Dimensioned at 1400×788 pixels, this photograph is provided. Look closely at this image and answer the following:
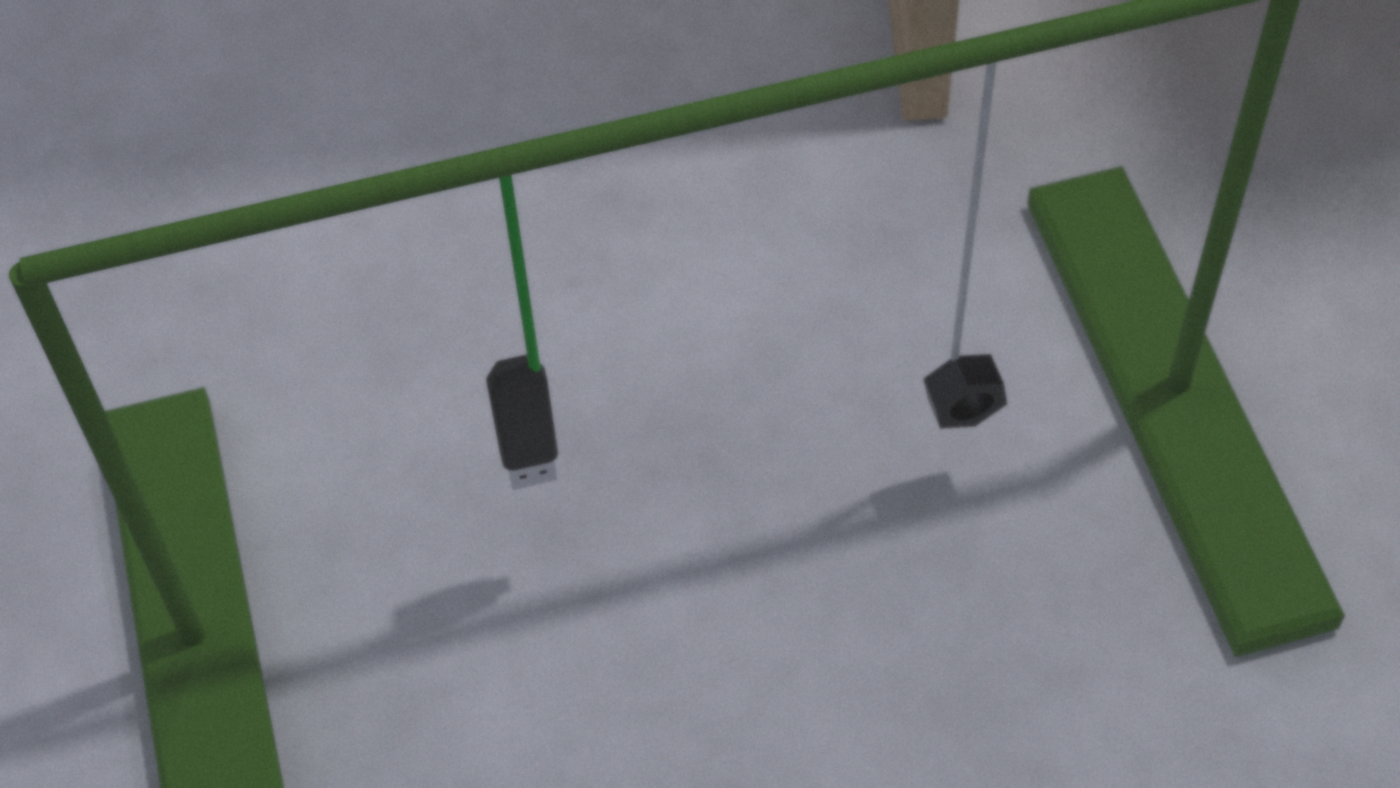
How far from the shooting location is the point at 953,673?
1.976ft

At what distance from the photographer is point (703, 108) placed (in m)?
0.48

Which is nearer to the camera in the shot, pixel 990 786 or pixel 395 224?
pixel 990 786

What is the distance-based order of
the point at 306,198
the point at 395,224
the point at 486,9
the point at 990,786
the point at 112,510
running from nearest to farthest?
the point at 306,198 → the point at 990,786 → the point at 112,510 → the point at 395,224 → the point at 486,9

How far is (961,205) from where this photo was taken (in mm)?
689

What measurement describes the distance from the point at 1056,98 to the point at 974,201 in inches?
7.44

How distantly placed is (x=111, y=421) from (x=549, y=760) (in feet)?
0.53

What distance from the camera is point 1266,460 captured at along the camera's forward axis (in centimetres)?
62.3

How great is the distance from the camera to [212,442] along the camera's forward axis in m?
0.64

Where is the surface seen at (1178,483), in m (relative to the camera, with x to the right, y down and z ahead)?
(0.132, 0.025, 0.619)

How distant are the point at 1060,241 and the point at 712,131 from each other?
0.12 m

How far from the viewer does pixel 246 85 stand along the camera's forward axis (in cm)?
72.3

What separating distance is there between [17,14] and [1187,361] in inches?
15.63

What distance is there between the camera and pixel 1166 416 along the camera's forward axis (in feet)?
2.07

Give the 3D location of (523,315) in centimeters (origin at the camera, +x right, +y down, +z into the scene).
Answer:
(-4.1, -1.8, 52.2)

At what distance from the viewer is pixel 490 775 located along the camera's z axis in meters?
0.59

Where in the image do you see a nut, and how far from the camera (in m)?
[965, 391], 0.588 m

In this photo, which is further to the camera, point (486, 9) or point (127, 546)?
point (486, 9)
